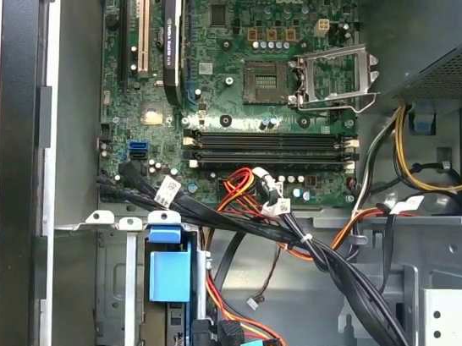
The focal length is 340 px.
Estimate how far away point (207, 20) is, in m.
0.327
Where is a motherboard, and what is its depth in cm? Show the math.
Location: (203, 75)
Edge pixels: (101, 104), (339, 104)
Size in pixels = 339 - 101 = 238 px
True size ~ 22.3 cm
Depth = focal length * true size / size in pixels = 340 * 22.3 / 238 = 31.9 cm
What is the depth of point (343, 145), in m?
0.305
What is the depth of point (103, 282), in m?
0.330
